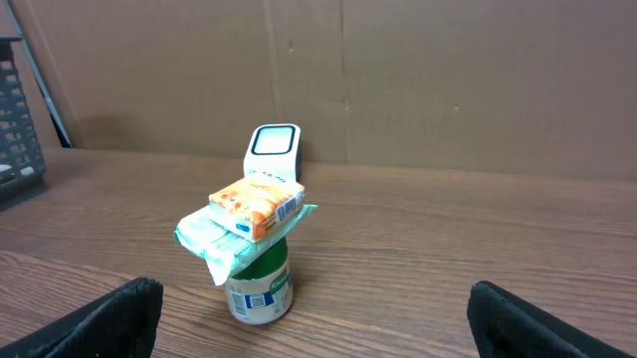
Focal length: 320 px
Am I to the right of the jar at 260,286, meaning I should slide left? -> Yes
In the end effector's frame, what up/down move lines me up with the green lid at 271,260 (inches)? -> Down 4.6 inches
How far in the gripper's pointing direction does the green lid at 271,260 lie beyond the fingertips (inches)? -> 6.3 inches
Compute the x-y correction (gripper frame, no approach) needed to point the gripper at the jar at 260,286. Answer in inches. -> Left 2.0 inches, down 5.4 inches
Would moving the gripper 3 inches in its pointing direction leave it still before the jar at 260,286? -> Yes
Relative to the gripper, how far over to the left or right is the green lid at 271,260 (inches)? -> Left 1.6 inches
